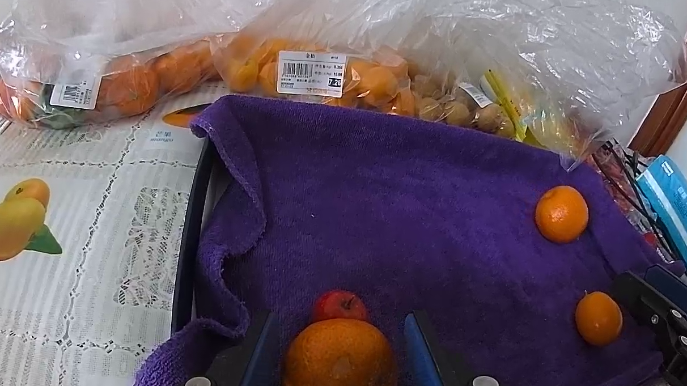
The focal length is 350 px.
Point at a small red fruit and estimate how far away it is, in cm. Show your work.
Position in the image: (340, 305)
Edges: (313, 306), (365, 305)
Apparent size = sqrt((365 - 313)^2 + (306 - 305)^2) = 52 px
Actual size: about 2.2 cm
Distance from the camera = focal length * actual size / apparent size = 350 * 2.2 / 52 = 14.8 cm
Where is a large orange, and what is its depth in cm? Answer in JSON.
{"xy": [340, 381], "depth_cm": 10.2}
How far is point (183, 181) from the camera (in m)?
0.192
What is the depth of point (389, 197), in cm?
22.0
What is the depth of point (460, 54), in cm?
26.4
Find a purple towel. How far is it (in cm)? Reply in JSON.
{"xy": [404, 205], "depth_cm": 21.8}
